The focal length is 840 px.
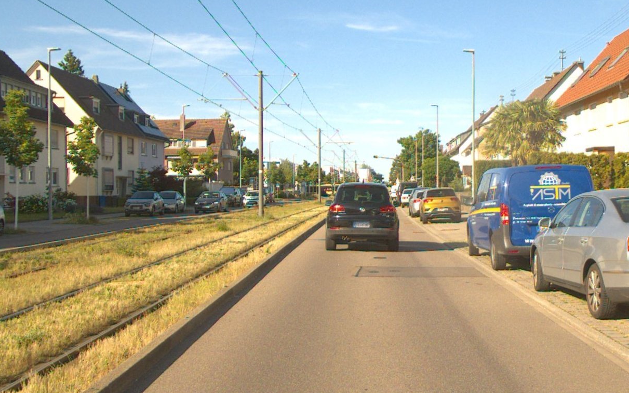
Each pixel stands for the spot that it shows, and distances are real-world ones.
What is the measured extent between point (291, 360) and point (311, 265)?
9194 millimetres

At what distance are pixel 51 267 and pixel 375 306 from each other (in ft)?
27.2

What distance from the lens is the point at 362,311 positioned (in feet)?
34.3

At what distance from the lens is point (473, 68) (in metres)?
45.7

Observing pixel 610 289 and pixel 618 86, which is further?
pixel 618 86

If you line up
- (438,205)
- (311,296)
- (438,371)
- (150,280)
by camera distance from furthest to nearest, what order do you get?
1. (438,205)
2. (150,280)
3. (311,296)
4. (438,371)

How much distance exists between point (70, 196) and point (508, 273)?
49.4 metres

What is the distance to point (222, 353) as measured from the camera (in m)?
7.88

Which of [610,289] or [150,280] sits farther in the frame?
[150,280]

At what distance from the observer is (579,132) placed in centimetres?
4634

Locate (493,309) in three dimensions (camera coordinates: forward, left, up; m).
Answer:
(10.71, -2.31, -1.39)

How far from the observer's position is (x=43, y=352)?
7817 mm

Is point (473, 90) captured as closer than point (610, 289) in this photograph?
No

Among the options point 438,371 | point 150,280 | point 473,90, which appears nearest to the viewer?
point 438,371

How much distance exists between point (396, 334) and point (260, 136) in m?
34.4

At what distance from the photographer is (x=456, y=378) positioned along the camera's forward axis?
674 centimetres

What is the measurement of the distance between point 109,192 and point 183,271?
61.6m

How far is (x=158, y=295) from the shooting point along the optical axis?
12172 millimetres

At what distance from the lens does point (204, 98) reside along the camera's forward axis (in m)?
43.0

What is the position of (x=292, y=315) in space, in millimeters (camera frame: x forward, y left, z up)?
(10173, 262, -1363)

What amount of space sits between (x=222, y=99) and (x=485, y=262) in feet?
91.9

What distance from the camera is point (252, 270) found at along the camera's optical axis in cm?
1438

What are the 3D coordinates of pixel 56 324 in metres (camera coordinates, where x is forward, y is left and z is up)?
(9.30, 2.77, -1.32)
